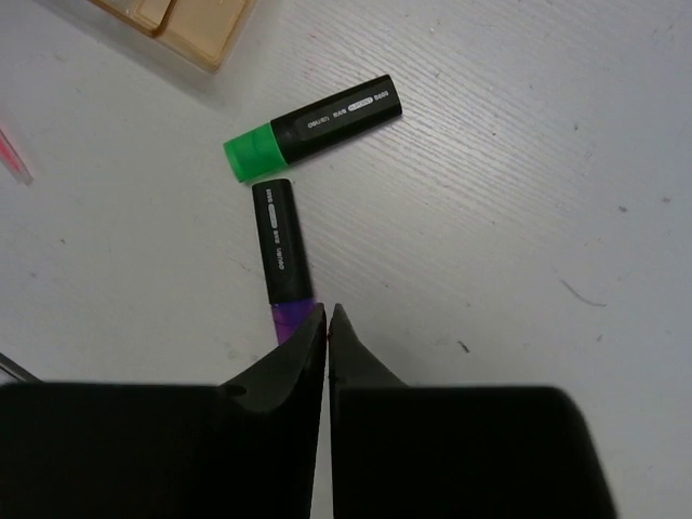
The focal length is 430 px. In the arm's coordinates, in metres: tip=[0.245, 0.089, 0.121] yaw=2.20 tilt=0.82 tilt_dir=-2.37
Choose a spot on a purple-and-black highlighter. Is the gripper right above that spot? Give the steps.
Purple-and-black highlighter: pixel (284, 260)
Going straight down, the gripper lands at: (364, 280)
Gap right in the image: about -0.046 m
Gap up in the image: about 0.012 m
Image right, in the arm's axes = (cos(yaw), sin(yaw)) = (cos(2.20), sin(2.20)) = (-0.589, 0.808)
Image up, in the arm's axes = (-sin(yaw), cos(yaw)) = (-0.808, -0.589)
Move = gap right * image right + gap up * image up = -0.046 * (-0.589, 0.808) + 0.012 * (-0.808, -0.589) = (0.017, -0.044) m
New position = tip + move = (0.245, 0.089) + (0.017, -0.044) = (0.262, 0.045) m
Distance to move = sqrt(0.017^2 + (-0.044)^2) = 0.047 m
Lined up (within 0.02 m)? 0.047 >= 0.02, so no
